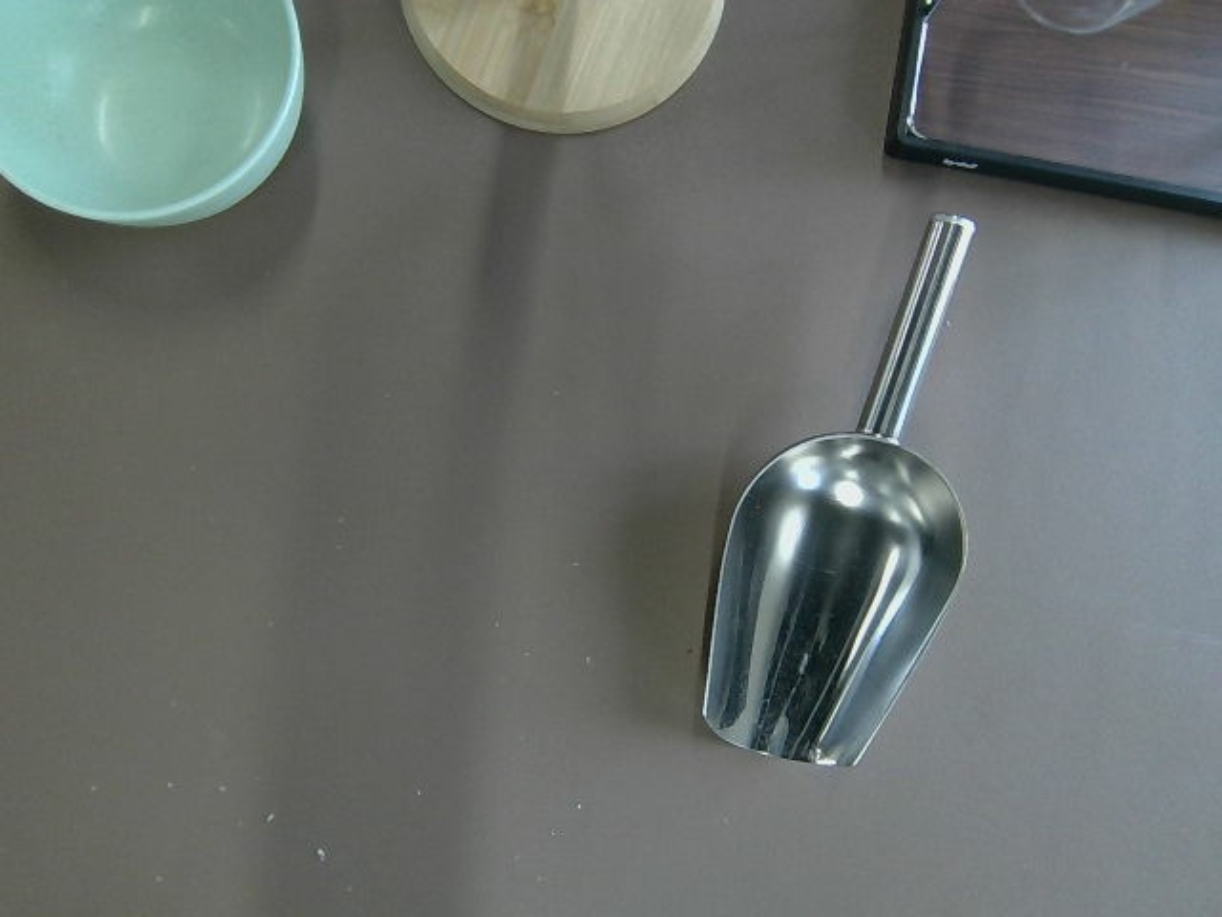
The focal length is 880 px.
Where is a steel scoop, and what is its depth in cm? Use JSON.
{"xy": [846, 543], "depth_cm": 37.7}
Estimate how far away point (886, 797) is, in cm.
39.4
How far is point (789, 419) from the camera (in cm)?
40.3
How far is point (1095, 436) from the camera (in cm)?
40.8
